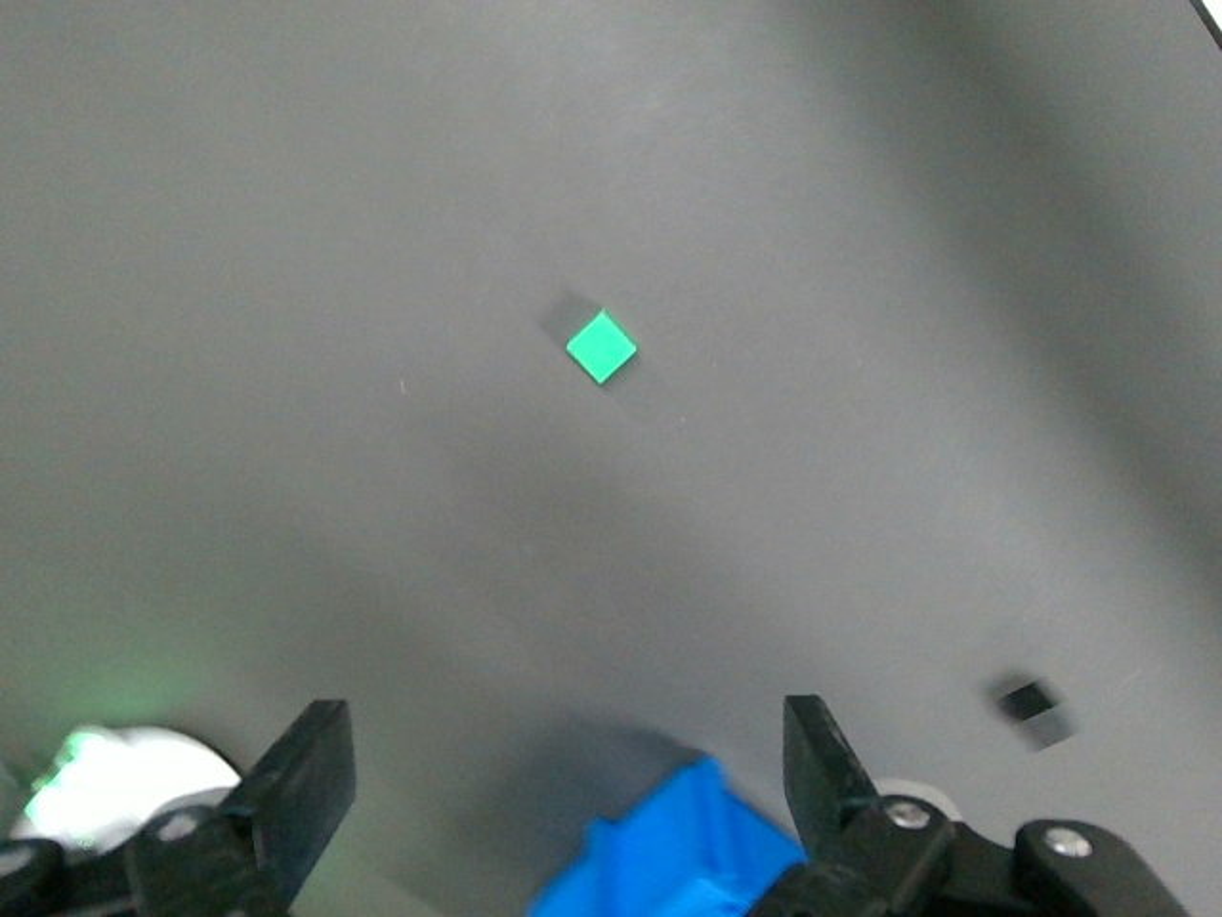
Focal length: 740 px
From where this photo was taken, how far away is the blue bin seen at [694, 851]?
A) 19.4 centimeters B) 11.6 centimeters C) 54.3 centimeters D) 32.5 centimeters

C

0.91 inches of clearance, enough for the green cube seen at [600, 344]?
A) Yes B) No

B

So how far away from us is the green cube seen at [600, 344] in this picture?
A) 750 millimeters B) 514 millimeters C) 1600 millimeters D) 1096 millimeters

B

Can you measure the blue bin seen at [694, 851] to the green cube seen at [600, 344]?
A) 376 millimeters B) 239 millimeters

A

